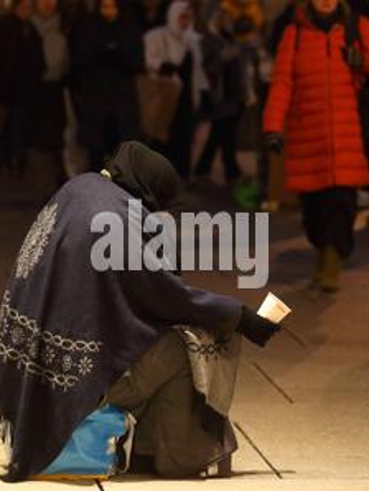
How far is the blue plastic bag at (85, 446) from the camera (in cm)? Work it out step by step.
Endpoints: (114, 407), (56, 479)
Real size ≈ 32.5 cm
Apparent size = √((114 − 56)² + (479 − 407)²) = 92 px
Focal length ≈ 2190 px
Depth = focal length × real size / apparent size = 2190 × 32.5 / 92 = 773.6 cm
